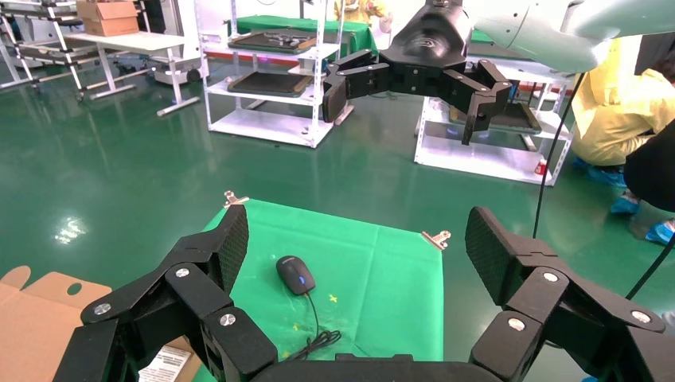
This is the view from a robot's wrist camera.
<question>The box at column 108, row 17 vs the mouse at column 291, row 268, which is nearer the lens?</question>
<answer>mouse</answer>
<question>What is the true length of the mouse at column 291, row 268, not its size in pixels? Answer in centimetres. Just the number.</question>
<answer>9.2</answer>
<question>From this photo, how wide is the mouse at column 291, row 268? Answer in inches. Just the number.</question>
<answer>2.3</answer>
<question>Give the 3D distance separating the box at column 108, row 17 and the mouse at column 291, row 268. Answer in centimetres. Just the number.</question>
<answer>368.6</answer>
